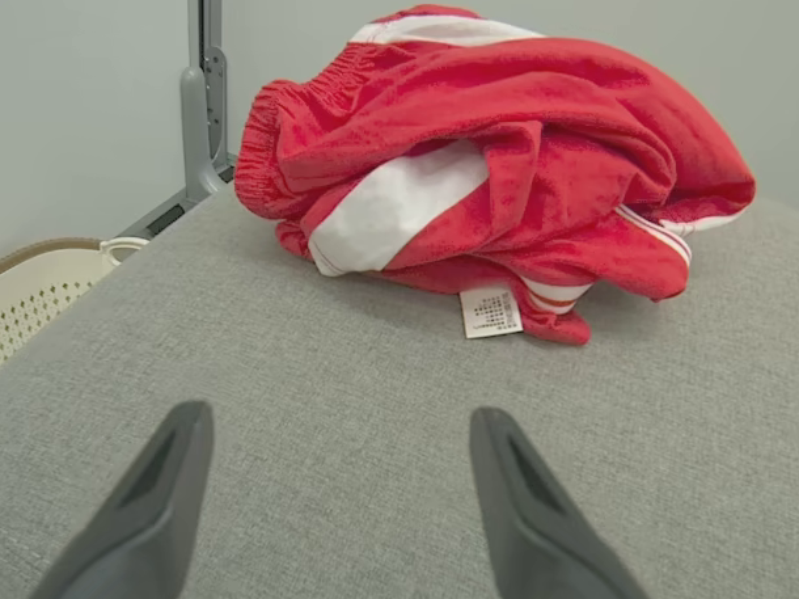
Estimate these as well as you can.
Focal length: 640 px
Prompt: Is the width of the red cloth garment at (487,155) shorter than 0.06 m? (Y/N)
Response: N

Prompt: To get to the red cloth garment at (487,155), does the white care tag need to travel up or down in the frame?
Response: up

